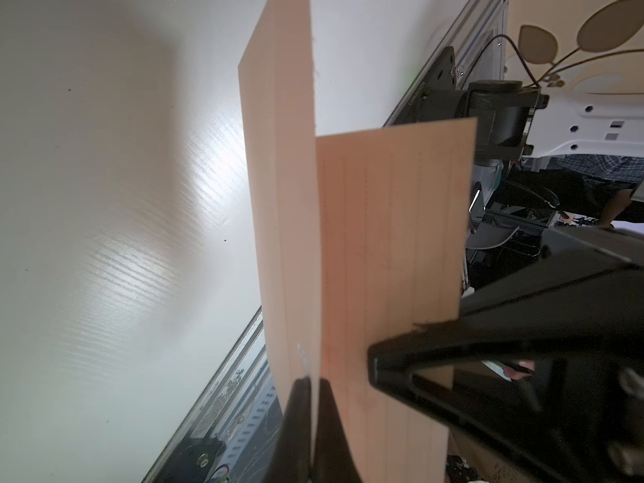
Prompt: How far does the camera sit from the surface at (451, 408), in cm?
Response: 9.4 centimetres

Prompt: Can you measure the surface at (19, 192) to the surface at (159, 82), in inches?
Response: 4.1 inches

